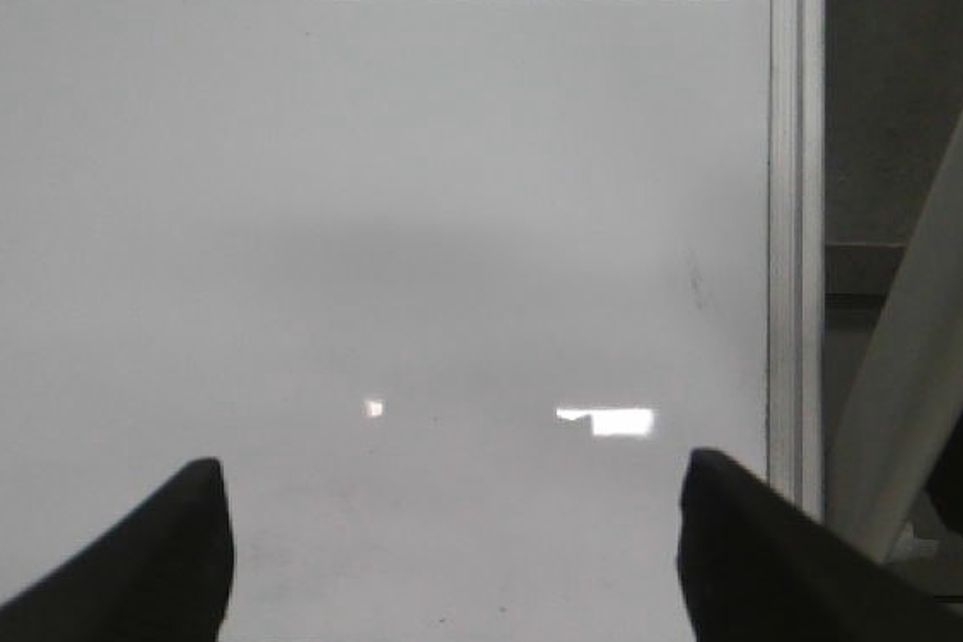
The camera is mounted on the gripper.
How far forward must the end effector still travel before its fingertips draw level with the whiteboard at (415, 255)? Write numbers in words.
eight inches
